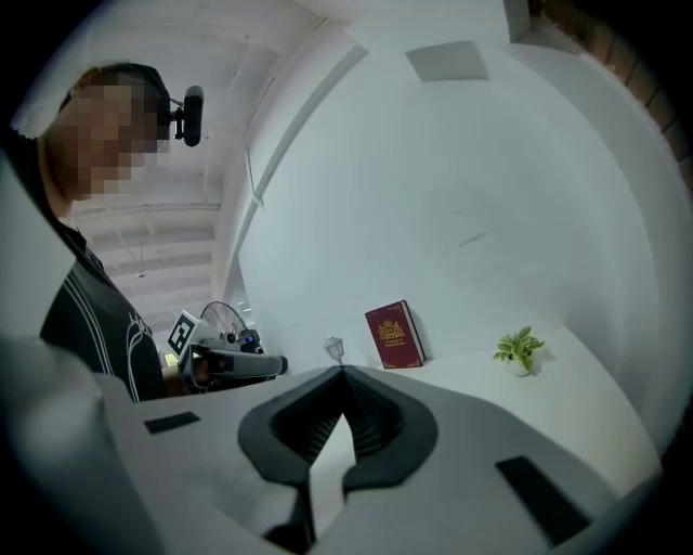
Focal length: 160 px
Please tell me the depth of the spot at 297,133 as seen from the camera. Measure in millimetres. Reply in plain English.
Measured from the camera, the spot at 297,133 is 788 millimetres away.
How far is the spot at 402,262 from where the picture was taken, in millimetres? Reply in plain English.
The depth of the spot at 402,262 is 509 millimetres.
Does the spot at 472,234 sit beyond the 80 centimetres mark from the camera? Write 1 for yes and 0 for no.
0
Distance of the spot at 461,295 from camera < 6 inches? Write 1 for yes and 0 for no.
0
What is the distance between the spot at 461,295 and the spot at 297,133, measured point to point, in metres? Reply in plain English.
A string stretched from the spot at 461,295 to the spot at 297,133 would measure 1.199 metres.
